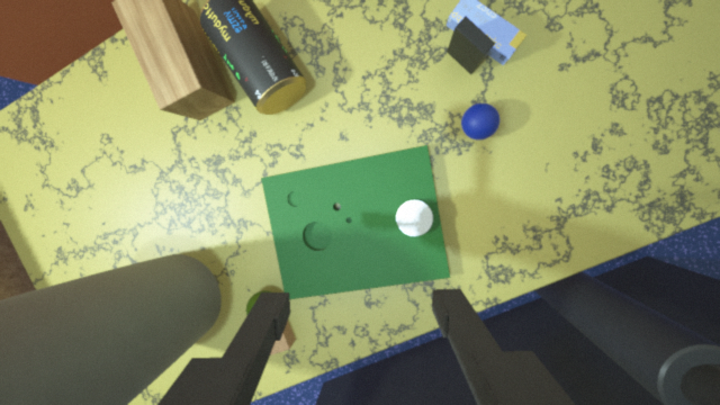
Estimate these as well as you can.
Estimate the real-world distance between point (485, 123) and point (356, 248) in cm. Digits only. 20.1
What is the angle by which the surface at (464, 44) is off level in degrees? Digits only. 89
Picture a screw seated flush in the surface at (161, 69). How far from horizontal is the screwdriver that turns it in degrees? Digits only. 90
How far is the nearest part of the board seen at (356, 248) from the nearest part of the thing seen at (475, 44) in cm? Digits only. 9.4
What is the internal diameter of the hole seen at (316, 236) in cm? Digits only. 3.7
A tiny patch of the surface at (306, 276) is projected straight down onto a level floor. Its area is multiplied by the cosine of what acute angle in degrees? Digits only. 0
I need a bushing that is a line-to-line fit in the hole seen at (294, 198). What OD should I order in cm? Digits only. 1.9
